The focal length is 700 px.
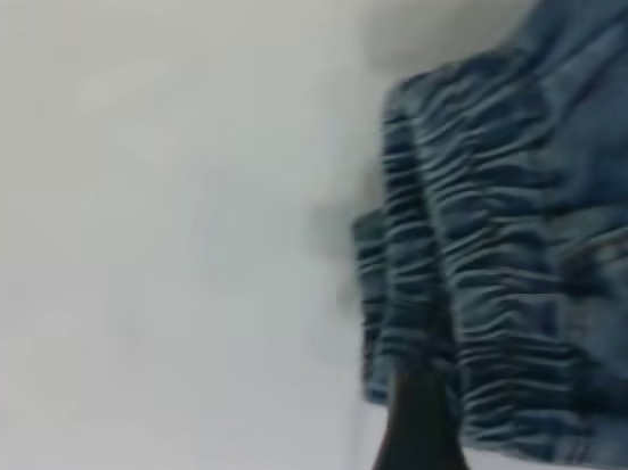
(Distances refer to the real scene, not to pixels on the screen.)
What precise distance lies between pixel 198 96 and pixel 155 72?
21mm

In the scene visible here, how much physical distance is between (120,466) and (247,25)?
0.205m

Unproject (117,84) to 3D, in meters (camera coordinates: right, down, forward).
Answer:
(-0.082, -0.063, 0.296)

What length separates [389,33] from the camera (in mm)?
276

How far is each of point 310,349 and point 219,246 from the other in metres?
0.059

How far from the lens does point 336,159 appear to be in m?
0.286

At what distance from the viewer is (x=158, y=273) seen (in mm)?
305

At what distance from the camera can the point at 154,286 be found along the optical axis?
306 millimetres

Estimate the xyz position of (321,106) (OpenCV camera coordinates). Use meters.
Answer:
(0.003, -0.052, 0.284)

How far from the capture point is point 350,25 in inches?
10.95

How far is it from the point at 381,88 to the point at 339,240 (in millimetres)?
64

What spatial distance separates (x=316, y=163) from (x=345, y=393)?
3.90 inches

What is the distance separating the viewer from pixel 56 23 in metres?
0.297

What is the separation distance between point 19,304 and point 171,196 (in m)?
0.089

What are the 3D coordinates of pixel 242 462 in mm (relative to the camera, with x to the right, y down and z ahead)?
(-32, 102, 310)

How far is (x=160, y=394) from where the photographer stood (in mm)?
312

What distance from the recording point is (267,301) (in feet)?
0.982

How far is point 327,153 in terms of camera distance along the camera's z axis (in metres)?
0.286
